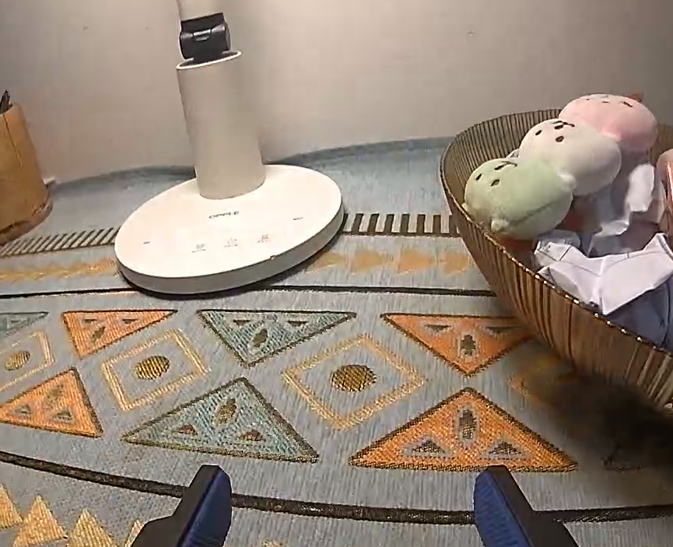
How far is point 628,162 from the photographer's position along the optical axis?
0.192m

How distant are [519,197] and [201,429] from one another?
0.162 m

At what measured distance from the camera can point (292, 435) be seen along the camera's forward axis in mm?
183

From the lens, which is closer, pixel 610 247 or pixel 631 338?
pixel 631 338

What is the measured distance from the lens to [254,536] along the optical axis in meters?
0.146

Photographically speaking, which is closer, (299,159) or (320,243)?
(320,243)

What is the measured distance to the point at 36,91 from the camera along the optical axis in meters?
0.389

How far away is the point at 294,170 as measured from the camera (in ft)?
1.203

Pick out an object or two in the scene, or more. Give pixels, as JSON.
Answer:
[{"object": "ribbed golden wire bowl", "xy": [655, 361]}]

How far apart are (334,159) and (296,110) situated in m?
0.053

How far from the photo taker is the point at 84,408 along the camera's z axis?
8.02 inches

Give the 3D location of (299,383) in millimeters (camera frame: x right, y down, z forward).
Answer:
(-17, 48, 206)

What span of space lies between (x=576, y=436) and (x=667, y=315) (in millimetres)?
62

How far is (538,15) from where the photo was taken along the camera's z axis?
30.3 centimetres

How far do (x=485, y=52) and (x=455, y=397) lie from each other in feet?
0.882

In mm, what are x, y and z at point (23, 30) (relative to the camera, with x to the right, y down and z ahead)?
(-300, -252, 352)

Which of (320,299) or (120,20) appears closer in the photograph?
(320,299)

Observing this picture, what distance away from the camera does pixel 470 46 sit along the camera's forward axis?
328mm
